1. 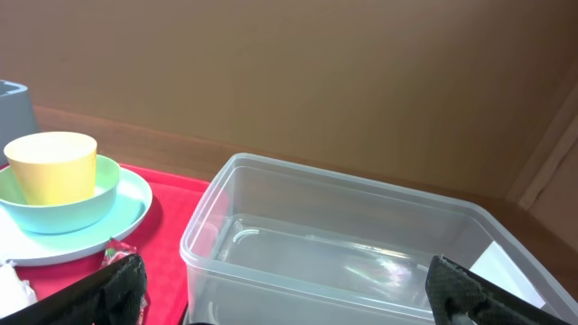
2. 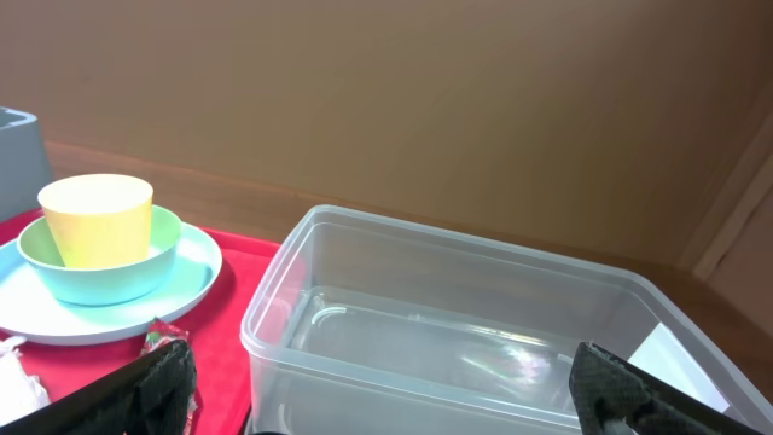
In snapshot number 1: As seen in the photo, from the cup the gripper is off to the right.
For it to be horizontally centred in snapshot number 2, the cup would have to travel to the right.
